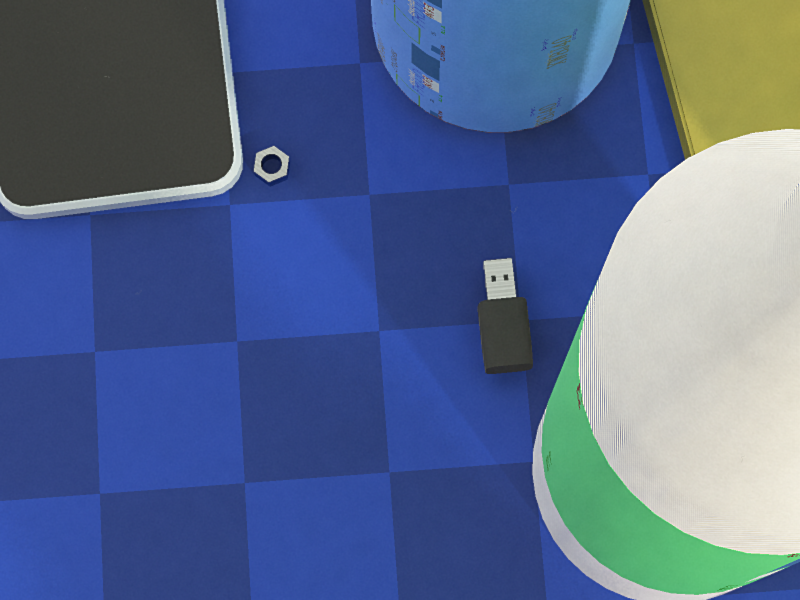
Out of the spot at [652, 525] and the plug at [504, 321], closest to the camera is the spot at [652, 525].
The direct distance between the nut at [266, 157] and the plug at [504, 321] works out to 3.4 inches.
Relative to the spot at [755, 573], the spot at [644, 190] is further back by 5.0 inches.
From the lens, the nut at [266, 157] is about 20.8 inches away.
